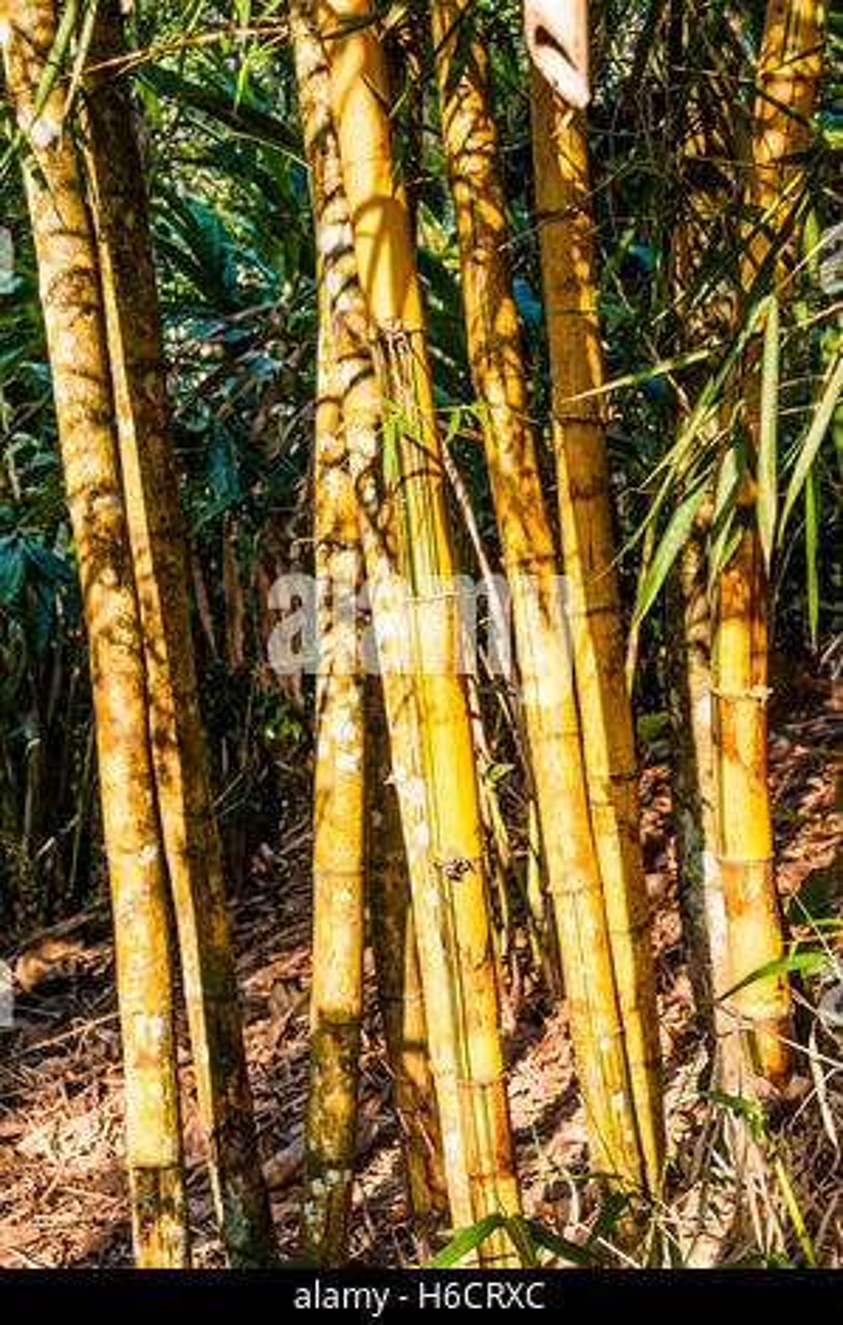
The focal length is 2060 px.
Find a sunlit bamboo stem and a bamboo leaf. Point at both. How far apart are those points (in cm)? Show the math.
Sunlit bamboo stem: pixel (593, 587), depth ~ 252.0 cm
Bamboo leaf: pixel (768, 432), depth ~ 207.9 cm
Offset in the image plane ~ 19.8 cm
Depth offset = 252.0 - 207.9 = 44.1 cm
Distance = sqrt(offset in the image plane**2 + depth offset**2) = sqrt(19.8**2 + 44.1**2) = 48.3 cm
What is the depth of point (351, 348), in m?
2.420
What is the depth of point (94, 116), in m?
2.551
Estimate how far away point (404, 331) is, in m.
2.254
